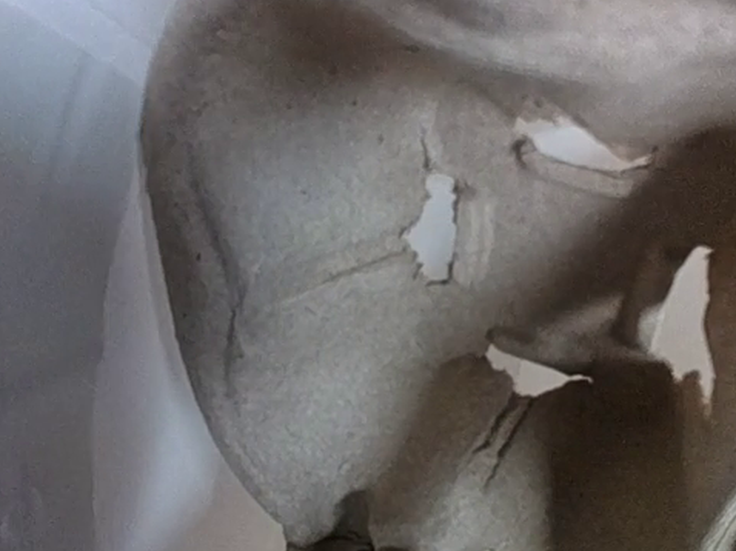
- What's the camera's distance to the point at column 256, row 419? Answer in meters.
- 0.090 meters
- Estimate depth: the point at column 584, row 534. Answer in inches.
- 3.1 inches
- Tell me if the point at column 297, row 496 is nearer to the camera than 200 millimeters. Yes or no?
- Yes
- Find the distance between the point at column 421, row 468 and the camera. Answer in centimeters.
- 8.9 centimeters
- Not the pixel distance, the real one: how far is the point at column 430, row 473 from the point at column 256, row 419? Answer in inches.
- 1.3 inches
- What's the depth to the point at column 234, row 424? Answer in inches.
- 3.5 inches
